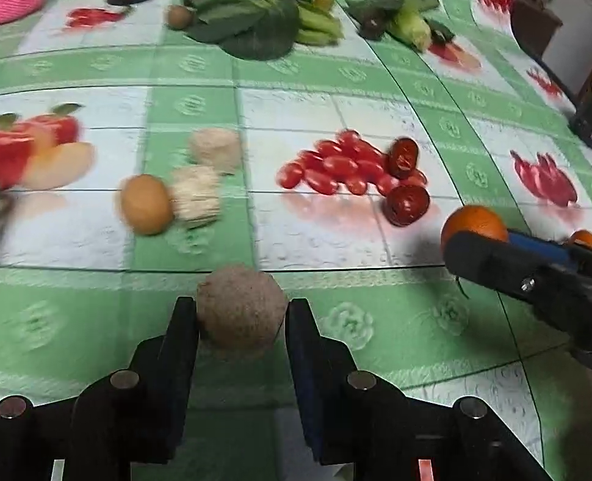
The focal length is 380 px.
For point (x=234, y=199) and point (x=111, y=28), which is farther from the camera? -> point (x=111, y=28)
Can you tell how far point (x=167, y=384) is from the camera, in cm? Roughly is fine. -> 8 centimetres
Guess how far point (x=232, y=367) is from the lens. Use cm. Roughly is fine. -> 14 centimetres
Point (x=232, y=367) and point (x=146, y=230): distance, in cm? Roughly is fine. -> 7 centimetres
